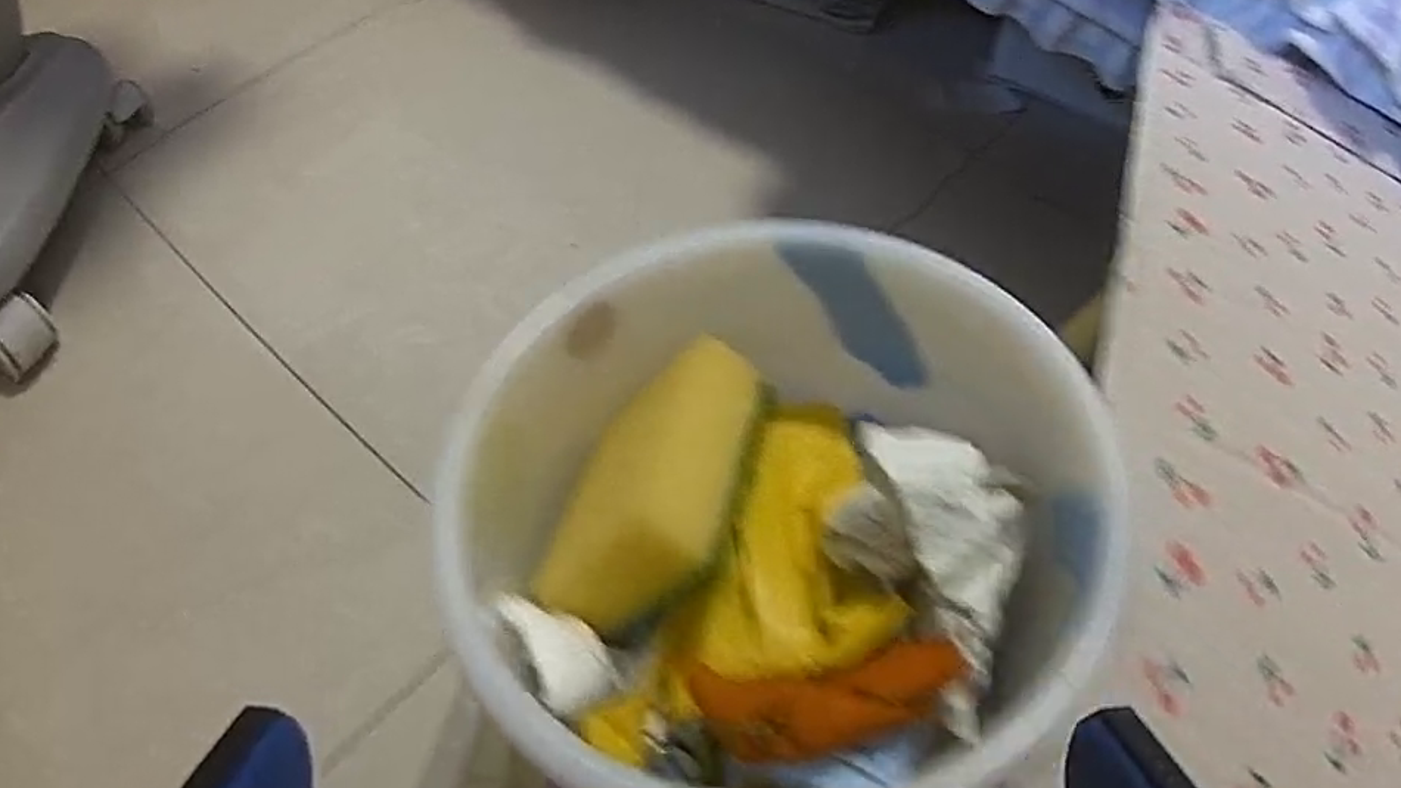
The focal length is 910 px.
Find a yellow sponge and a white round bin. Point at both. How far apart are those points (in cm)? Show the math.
Yellow sponge: pixel (645, 524), depth ~ 23.9 cm
White round bin: pixel (866, 323), depth ~ 29.8 cm
Offset in the image plane ~ 9.5 cm
Depth offset = 29.8 - 23.9 = 5.9 cm
Distance = sqrt(offset in the image plane**2 + depth offset**2) = sqrt(9.5**2 + 5.9**2) = 11.2 cm
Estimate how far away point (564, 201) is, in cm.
71.8
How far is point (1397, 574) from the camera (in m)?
0.234
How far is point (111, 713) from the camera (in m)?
0.467
